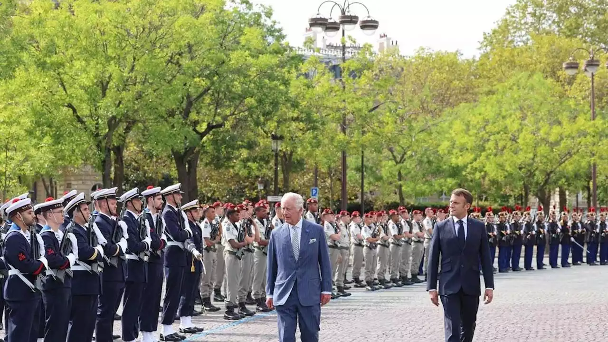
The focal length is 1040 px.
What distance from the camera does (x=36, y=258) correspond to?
34.8 feet

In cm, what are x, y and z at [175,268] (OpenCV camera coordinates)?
(-184, 139, 1485)

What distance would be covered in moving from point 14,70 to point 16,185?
1057cm

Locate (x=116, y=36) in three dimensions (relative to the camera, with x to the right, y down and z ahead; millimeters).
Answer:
(-5835, -4175, 32250)

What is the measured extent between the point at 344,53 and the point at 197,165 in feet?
46.9

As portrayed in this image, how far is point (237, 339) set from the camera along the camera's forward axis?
1445cm

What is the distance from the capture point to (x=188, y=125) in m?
36.8

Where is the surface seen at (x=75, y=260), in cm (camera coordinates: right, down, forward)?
(-256, 101, 1164)

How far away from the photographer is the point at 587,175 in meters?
52.3

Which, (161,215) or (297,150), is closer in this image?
(161,215)

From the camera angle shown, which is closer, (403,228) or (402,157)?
(403,228)

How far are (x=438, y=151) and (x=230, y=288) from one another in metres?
35.2

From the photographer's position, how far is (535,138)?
46375mm

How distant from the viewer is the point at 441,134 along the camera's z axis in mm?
53812

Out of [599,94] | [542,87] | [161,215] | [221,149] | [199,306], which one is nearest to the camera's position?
[161,215]

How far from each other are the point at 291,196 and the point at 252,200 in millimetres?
52377

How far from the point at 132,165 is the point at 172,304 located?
136ft

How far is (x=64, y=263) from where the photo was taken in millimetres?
10844

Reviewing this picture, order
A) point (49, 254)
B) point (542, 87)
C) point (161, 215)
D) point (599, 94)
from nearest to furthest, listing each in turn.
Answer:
point (49, 254)
point (161, 215)
point (542, 87)
point (599, 94)

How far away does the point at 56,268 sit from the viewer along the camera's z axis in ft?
35.5

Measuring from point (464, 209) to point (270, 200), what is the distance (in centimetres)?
2033

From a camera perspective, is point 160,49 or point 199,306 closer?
point 199,306

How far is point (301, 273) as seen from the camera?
9.80 m
